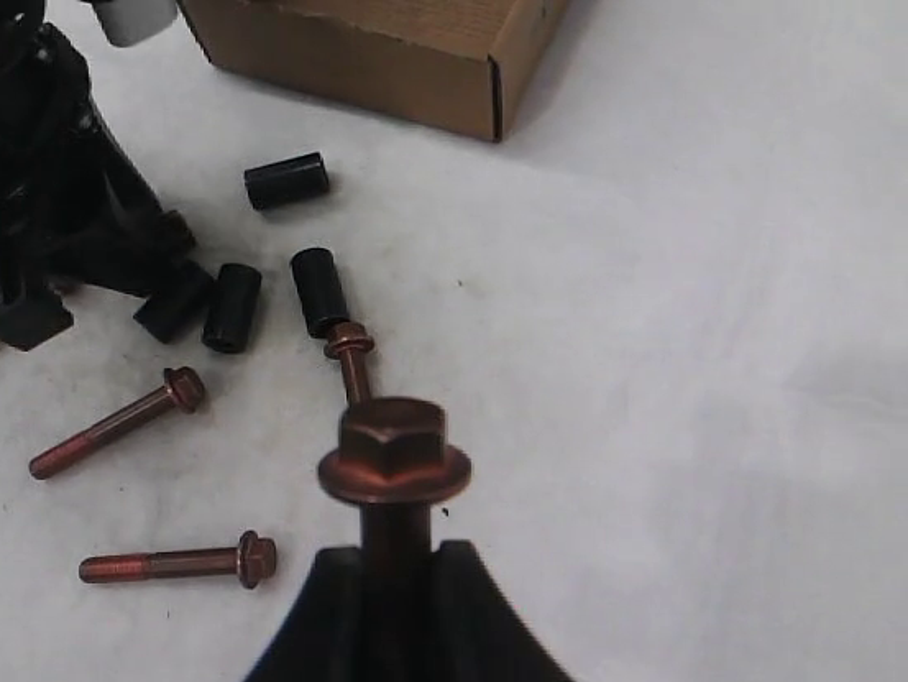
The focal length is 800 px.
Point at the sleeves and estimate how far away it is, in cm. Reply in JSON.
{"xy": [288, 179], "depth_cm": 31.5}
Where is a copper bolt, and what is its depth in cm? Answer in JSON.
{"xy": [394, 452], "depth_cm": 9.5}
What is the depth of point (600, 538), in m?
0.27
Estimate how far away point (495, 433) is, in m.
0.28
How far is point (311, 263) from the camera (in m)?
0.30
